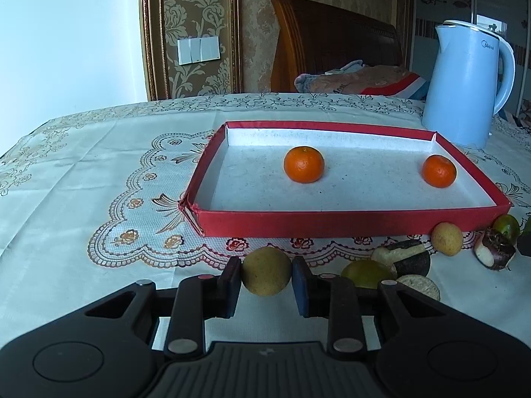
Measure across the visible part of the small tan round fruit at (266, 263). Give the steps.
True span ≈ 2.6 cm
Edges: (266, 246), (266, 295)
Span in pixels = 295 - 246 = 49 px
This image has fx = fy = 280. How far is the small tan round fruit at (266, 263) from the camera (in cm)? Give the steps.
Distance from the camera = focal length * true span / span in pixels = 280 * 2.6 / 49 = 14.9 cm
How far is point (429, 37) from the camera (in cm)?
274.8
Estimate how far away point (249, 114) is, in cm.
49.2
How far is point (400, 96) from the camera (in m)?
1.313
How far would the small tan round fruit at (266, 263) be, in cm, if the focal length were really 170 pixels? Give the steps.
Distance from the camera = focal length * true span / span in pixels = 170 * 2.6 / 49 = 9.0 cm
